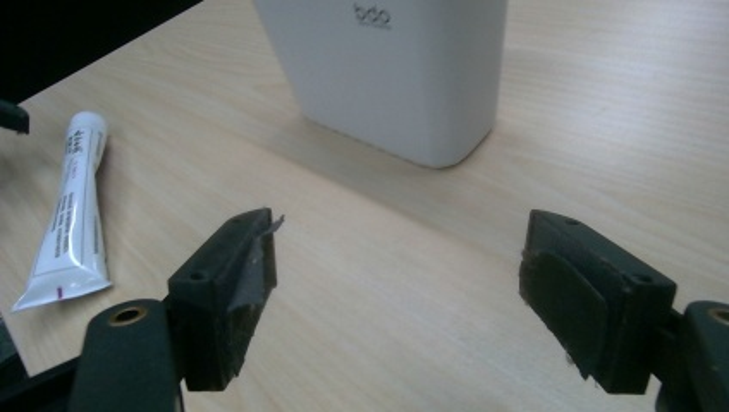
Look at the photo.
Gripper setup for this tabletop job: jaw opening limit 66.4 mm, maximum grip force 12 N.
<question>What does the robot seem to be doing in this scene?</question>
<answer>It seems to be moving its open gripper over a table, perhaps to pick up or place an item there.</answer>
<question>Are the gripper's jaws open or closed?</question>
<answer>The jaws are open, with a wide gap between them.</answer>
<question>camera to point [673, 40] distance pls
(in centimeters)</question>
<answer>Its depth is about 26.6 centimeters.</answer>
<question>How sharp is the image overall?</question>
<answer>The image is somewhat soft and grainy, with fine print hard to read.</answer>
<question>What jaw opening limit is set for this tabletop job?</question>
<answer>66.4 mm</answer>
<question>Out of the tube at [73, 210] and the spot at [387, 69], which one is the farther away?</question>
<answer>I'd go with the tube.</answer>
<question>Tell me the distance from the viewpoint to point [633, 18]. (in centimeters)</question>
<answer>Point [633, 18] sits about 29.3 centimeters away.</answer>
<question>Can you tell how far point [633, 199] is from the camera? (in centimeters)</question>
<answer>I'd say 19.0 centimeters.</answer>
